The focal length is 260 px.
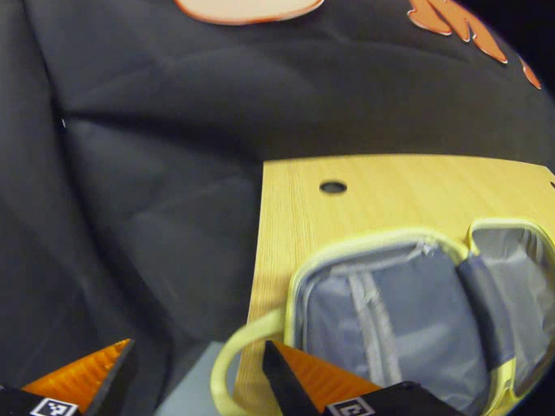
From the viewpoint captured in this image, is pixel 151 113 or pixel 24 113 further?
pixel 151 113

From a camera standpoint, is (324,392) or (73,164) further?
(73,164)

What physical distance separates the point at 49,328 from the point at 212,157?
546 millimetres

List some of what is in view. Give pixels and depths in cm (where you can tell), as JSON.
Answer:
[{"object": "suitcase", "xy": [412, 320]}, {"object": "wooden table", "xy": [380, 191], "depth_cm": 41.0}]

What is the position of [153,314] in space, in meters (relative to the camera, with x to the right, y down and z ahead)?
(-0.354, 0.361, 0.645)

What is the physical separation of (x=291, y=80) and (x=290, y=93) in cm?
3.2

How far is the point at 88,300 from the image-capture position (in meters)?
0.407

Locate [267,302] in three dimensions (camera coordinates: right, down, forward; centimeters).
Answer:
(-0.6, 10.1, 23.4)

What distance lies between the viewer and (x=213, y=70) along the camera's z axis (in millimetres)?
419

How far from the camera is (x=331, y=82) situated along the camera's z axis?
451mm

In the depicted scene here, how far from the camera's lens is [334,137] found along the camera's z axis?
549mm

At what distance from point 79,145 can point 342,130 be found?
0.576 metres

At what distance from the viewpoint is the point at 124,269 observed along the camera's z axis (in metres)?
0.551

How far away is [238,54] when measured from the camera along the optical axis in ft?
1.306

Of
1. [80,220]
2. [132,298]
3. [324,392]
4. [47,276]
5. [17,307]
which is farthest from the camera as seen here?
[132,298]

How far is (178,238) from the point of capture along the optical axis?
0.609 metres

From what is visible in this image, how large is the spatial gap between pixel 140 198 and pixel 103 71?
347mm

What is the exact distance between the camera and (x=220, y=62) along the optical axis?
1.334 feet
